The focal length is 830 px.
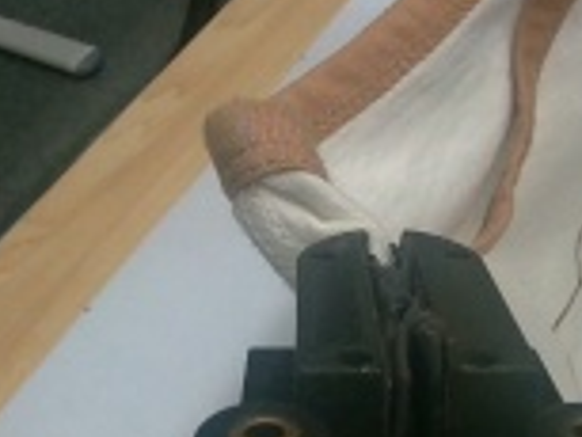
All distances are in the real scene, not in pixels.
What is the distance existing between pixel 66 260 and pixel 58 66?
1247 mm

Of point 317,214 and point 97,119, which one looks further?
point 97,119

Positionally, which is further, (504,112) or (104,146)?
(104,146)

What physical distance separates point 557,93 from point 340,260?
0.09 metres

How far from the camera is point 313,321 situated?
8.9cm

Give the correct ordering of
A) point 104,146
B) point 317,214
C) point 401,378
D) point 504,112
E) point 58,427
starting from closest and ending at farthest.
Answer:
point 401,378, point 317,214, point 504,112, point 58,427, point 104,146

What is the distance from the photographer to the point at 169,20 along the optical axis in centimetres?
168.8

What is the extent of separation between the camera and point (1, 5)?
72.60 inches

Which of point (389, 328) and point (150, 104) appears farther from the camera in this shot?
point (150, 104)

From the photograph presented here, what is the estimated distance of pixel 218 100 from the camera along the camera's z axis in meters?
0.51

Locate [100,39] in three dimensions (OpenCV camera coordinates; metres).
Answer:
(-0.381, -0.356, 1.684)

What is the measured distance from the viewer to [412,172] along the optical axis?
146 mm

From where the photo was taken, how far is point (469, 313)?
8.9 centimetres

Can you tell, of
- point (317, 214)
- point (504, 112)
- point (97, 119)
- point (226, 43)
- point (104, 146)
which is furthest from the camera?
point (97, 119)

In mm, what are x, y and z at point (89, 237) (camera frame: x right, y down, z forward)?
(-111, 11, 455)

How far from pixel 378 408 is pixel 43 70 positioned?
1.68 metres

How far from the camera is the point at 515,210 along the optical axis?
171 mm

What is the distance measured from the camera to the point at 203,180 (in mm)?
436

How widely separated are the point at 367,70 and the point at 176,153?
358 millimetres

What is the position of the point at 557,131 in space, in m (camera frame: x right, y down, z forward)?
(0.057, -0.018, 0.177)

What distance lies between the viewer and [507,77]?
0.535ft

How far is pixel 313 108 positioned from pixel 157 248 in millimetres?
287

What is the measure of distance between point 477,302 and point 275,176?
39 millimetres
